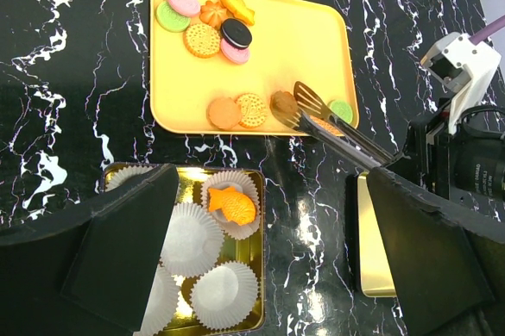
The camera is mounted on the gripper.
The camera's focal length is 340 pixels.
After turning this image a quarter turn counterclockwise, is the green cookie at [173, 21] above or below the orange cookie at [252, 105]? Answer: below
A hand sweeping in sideways from the right side of the frame would come level with which one first, the green cookie at [173, 21] or the orange cookie at [252, 105]? Answer: the orange cookie
In a y-up frame laid over the photo, is the y component of the offset vector from the green cookie at [173, 21] toward the orange cookie at [252, 105] negative or positive? Answer: negative
